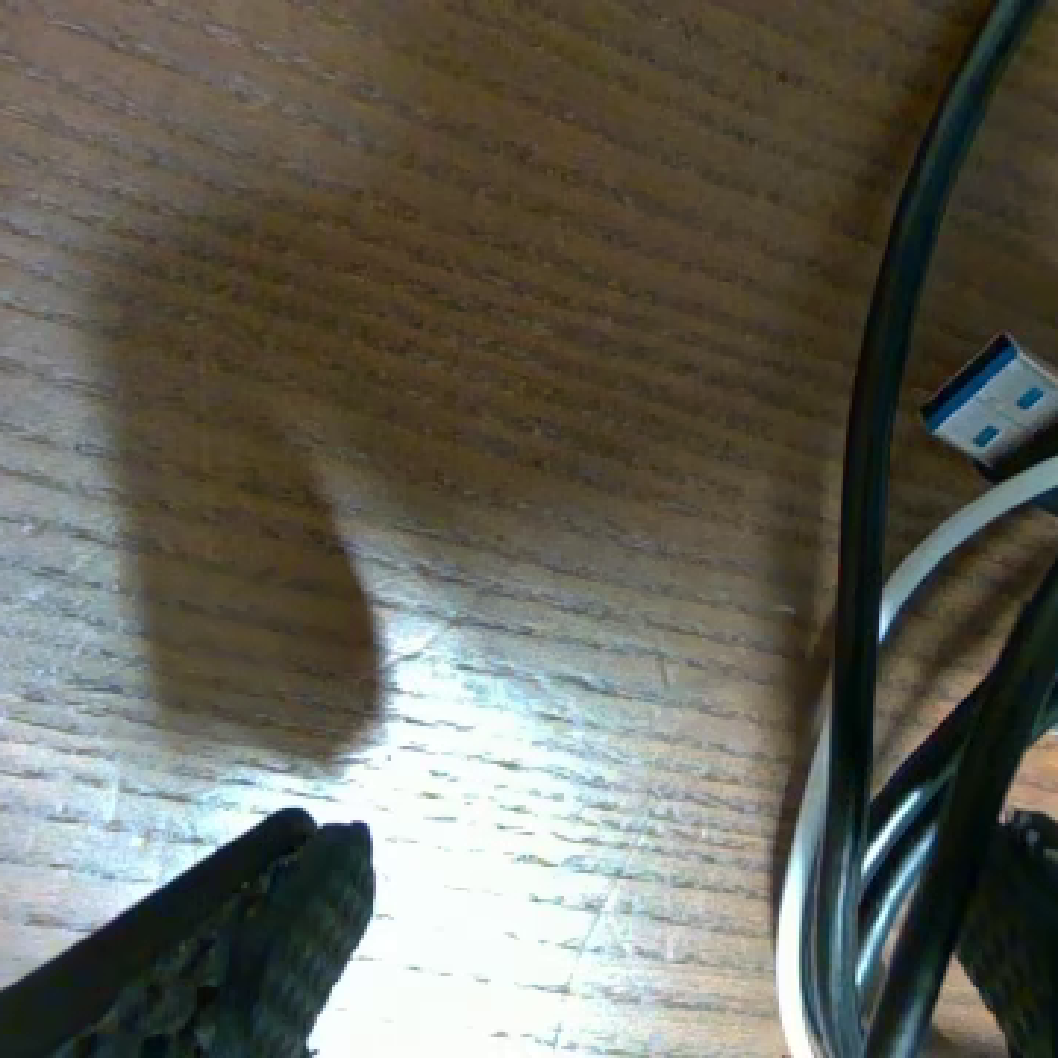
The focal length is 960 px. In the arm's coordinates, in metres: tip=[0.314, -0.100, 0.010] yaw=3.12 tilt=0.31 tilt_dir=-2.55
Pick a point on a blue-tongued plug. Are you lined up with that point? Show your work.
Blue-tongued plug: pixel (1003, 404)
Where the gripper would land: (608, 763)
Error right in the picture ≈ 0.046 m
Error up in the picture ≈ 0.043 m
Picture right, in the arm's axes = (cos(yaw), sin(yaw)) = (cos(3.12), sin(3.12)) = (-1.000, 0.022)
Picture up, in the arm's axes = (-sin(yaw), cos(yaw)) = (-0.022, -1.000)
Move = error right × picture right + error up × picture up = 0.046 × (-1.000, 0.022) + 0.043 × (-0.022, -1.000) = (-0.047, -0.042) m
Target = tip + move = (0.314, -0.100) + (-0.047, -0.042) = (0.267, -0.142) m
Distance to move = √((-0.047)² + (-0.042)²) = 0.063 m
Lined up (within 0.02 m)? 0.063 ≥ 0.02, so no
